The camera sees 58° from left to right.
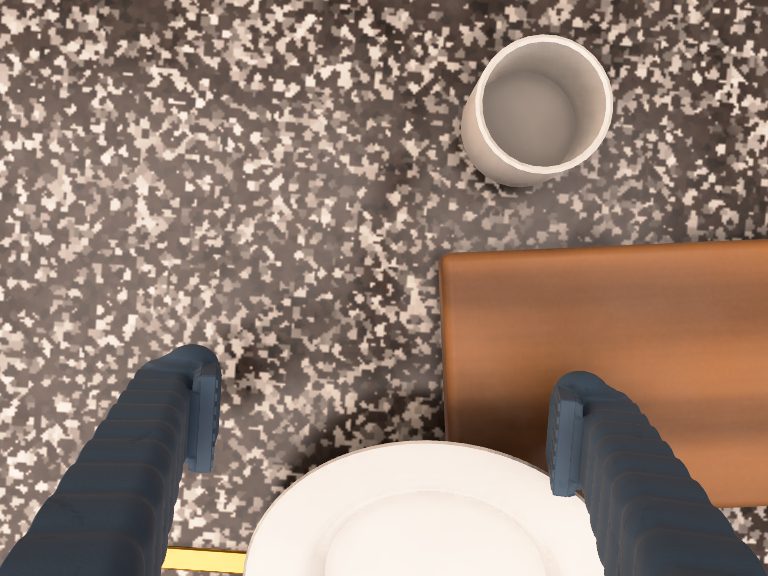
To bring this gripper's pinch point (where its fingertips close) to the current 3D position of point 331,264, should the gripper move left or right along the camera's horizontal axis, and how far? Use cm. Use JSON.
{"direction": "left", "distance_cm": 2.7}

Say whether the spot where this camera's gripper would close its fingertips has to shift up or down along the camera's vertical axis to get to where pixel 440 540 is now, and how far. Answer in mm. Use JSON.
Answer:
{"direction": "down", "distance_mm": 64}

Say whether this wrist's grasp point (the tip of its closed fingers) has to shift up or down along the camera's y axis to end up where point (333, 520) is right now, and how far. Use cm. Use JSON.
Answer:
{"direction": "down", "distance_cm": 5.1}

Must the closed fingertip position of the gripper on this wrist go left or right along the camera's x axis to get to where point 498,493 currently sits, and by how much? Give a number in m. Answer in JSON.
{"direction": "right", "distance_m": 0.049}

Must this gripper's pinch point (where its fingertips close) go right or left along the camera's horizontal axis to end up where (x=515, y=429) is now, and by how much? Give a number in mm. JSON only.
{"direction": "right", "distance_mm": 63}

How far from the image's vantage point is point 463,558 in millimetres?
325

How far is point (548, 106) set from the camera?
0.34 meters

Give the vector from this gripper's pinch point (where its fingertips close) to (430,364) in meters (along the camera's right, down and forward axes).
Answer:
(0.023, -0.016, 0.053)

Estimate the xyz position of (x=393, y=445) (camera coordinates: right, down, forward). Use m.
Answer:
(0.004, 0.066, 0.288)

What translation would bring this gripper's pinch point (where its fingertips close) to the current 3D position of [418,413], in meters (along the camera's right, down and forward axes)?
(0.017, 0.010, 0.053)

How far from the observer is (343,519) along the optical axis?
318 mm

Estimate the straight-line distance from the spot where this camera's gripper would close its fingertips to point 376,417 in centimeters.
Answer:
5.5

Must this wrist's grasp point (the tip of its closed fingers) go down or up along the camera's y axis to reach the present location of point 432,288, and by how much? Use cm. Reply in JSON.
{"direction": "up", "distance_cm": 5.4}

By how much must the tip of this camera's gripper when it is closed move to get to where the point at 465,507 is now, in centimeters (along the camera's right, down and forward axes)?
(3.7, 4.6, 1.7)

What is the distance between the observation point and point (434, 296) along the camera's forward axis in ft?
1.15

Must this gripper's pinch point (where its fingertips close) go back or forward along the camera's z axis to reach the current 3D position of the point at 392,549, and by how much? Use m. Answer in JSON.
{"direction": "forward", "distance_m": 0.029}

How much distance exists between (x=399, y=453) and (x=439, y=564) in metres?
0.07

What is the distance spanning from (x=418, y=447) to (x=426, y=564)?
7.6 centimetres

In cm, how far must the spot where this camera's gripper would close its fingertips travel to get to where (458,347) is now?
5.2

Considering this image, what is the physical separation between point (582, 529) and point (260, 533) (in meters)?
0.14
